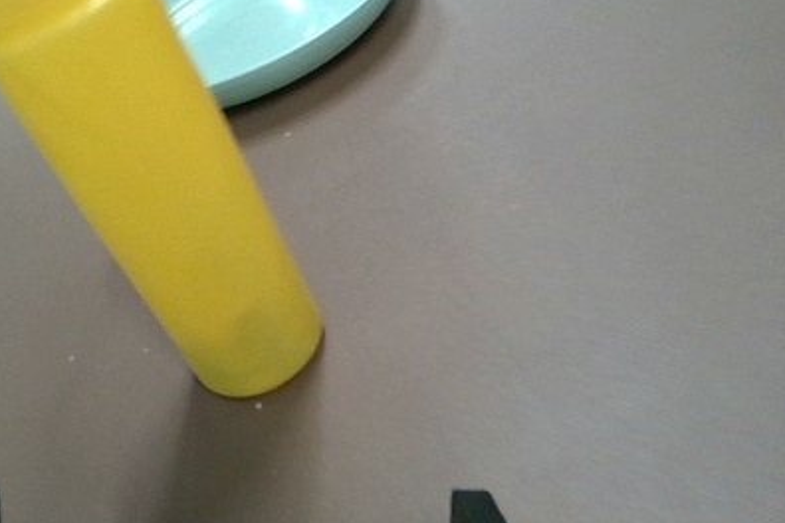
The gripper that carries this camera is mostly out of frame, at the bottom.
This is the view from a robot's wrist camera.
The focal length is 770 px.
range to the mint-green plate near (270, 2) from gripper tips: 35 centimeters
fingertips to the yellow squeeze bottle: left by 3 centimeters, up by 9 centimeters, forward by 2 centimeters
